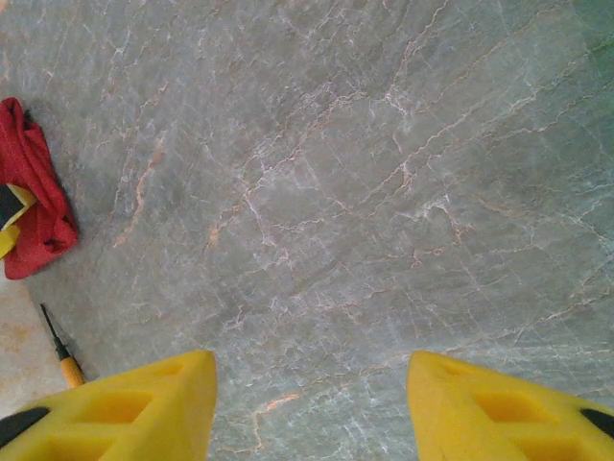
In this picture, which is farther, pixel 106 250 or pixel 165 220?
pixel 106 250

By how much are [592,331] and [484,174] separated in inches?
4.12

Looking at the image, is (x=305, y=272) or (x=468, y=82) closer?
(x=468, y=82)

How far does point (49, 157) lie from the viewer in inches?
19.10

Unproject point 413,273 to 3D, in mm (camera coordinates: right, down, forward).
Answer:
(69, 31, 253)

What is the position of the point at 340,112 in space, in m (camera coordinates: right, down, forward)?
(0.019, -0.076, 0.250)

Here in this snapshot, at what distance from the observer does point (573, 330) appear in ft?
0.69

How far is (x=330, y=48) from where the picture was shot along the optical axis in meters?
0.24

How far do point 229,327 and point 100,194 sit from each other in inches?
9.03

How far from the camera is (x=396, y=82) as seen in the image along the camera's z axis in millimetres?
225

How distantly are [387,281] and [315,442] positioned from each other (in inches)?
7.71

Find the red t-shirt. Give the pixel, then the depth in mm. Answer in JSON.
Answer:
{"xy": [35, 206], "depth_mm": 503}

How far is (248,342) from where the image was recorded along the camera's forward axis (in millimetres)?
368

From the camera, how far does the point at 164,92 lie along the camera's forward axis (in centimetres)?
33.7

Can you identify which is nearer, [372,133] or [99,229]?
[372,133]

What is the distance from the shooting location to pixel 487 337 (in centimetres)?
23.8

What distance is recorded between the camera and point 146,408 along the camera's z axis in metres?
0.07

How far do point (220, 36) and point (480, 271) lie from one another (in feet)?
0.83
